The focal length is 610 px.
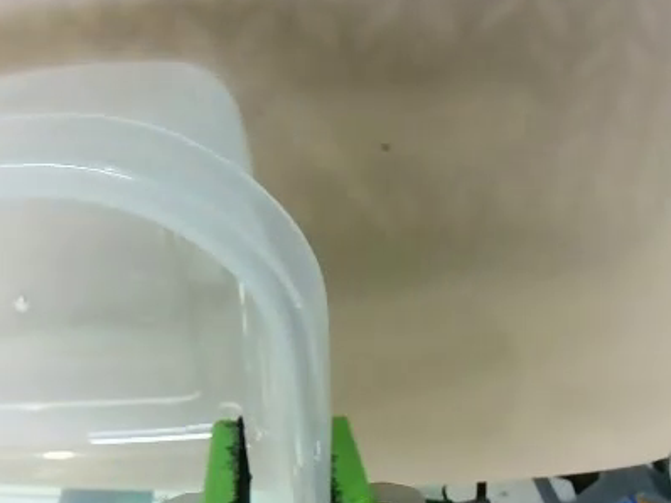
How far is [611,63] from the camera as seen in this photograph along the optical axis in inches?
6.69

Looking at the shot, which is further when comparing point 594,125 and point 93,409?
point 93,409

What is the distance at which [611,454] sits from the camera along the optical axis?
0.286 metres

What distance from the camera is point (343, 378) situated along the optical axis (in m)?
0.236

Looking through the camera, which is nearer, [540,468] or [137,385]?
[137,385]

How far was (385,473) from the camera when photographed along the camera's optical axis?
27.5 cm

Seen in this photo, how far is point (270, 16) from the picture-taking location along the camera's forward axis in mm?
156

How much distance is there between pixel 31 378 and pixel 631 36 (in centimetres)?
24.3

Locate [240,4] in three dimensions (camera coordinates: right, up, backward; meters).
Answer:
(-0.024, 0.066, -0.153)

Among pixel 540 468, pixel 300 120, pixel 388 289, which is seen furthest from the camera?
pixel 540 468

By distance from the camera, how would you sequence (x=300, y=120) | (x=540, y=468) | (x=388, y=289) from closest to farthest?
(x=300, y=120) → (x=388, y=289) → (x=540, y=468)

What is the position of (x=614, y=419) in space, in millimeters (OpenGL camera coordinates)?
(137, -77, -268)

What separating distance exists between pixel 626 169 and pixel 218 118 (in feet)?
0.437

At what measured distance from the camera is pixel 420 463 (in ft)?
0.895

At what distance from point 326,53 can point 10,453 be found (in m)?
0.210

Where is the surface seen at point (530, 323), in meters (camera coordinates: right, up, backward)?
(0.075, -0.026, -0.227)

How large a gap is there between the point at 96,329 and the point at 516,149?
0.156m

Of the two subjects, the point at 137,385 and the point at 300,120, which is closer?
the point at 300,120

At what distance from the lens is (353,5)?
0.514 ft

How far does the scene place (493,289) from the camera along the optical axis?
21.6cm

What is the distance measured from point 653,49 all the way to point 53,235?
0.659ft

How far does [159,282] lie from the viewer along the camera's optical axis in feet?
0.659

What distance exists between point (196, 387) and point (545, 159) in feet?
0.490
